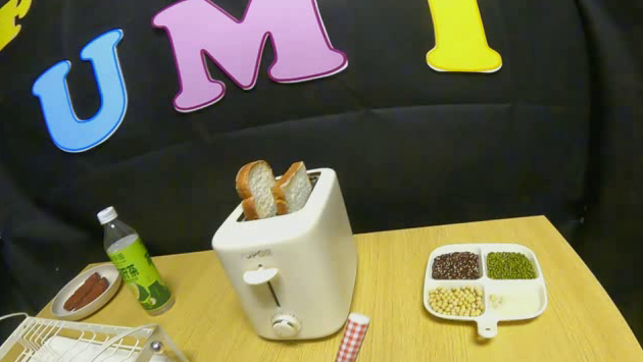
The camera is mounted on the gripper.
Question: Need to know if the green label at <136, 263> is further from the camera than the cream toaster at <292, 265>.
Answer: Yes

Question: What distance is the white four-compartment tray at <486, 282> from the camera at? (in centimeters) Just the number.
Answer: 34.7

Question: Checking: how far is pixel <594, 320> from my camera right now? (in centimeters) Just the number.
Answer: 24.7

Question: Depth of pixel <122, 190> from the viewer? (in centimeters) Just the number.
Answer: 70.5

